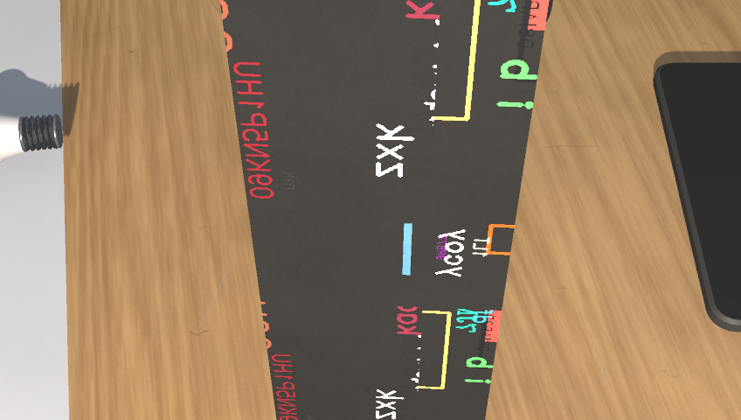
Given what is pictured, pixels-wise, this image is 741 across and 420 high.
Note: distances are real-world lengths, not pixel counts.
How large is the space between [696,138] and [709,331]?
0.105 metres

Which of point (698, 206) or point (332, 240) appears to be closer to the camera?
point (332, 240)

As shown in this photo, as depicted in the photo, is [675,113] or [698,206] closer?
[698,206]

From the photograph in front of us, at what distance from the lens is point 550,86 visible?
0.572m

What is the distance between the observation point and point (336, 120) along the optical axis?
0.195m

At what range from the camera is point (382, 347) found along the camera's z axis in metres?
0.249

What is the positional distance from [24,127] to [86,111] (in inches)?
1.68

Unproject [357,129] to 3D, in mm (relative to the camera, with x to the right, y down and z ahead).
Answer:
(-2, -14, 196)

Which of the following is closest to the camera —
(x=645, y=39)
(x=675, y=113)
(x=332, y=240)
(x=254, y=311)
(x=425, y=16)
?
(x=425, y=16)

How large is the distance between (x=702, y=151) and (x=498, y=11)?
38.3 cm

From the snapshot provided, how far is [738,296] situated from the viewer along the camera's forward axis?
1.570 ft

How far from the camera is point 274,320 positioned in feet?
0.799

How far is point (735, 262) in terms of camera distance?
0.490m

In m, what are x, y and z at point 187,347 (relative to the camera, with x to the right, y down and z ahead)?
(-0.077, 0.058, 0.473)

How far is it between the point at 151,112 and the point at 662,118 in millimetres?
253

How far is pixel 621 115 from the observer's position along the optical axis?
0.559 m

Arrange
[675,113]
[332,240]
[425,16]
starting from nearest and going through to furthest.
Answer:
[425,16] < [332,240] < [675,113]

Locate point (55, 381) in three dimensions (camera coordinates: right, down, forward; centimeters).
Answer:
(-13.0, 7.0, 46.3)

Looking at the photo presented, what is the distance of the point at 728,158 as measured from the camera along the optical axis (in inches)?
20.83

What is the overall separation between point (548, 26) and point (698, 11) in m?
0.084

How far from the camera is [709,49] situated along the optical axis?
59.0 centimetres
